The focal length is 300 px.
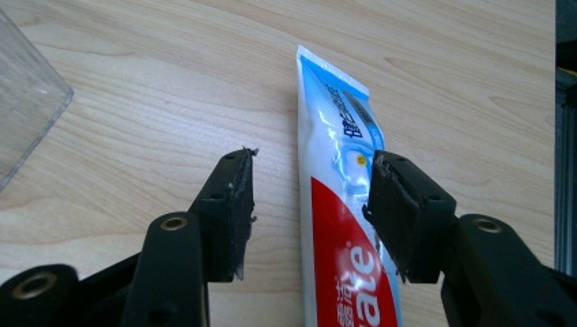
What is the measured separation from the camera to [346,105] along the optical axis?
0.156 meters

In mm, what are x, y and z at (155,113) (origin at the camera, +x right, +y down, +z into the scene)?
(-77, -29, 173)

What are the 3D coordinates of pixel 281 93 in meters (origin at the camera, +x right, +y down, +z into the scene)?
(-0.004, -0.044, 0.185)

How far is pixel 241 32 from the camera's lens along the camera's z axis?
0.199 m

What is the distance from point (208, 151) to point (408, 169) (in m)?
0.115

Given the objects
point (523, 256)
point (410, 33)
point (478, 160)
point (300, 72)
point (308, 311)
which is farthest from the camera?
point (410, 33)

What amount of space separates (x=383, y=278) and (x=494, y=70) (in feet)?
0.587

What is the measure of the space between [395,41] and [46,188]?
0.759 feet

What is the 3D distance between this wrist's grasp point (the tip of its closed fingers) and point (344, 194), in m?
0.026

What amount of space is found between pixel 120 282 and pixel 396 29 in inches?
8.83

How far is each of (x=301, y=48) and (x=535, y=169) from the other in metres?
0.163

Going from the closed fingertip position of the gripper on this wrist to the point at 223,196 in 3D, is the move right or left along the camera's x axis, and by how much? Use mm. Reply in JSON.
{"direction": "left", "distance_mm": 25}

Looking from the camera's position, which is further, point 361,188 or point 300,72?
point 300,72

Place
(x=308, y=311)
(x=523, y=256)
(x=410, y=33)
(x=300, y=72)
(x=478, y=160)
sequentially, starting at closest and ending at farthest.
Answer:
(x=523, y=256) → (x=308, y=311) → (x=300, y=72) → (x=478, y=160) → (x=410, y=33)

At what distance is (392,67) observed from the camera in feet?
0.657

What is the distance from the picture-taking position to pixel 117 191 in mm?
156

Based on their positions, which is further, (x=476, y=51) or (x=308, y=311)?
(x=476, y=51)

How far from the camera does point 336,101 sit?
0.504ft

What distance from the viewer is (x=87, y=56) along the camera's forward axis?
0.181m

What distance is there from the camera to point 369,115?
0.528 ft

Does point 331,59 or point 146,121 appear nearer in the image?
point 146,121

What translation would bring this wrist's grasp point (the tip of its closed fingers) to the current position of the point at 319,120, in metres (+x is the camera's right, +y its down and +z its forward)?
(0.006, -0.027, 0.031)

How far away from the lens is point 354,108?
158 mm

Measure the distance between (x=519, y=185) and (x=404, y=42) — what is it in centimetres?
11.9

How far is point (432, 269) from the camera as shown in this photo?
0.245 ft

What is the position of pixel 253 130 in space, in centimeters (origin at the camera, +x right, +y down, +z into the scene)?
(-2.0, -2.0, 17.5)

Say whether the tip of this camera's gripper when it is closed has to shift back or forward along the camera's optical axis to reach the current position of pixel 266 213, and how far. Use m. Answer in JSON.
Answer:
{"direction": "forward", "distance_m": 0.047}
